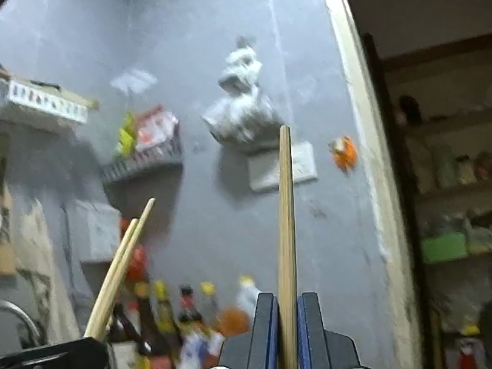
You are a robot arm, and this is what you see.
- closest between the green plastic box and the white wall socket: the white wall socket
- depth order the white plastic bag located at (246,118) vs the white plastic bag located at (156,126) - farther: the white plastic bag located at (156,126)
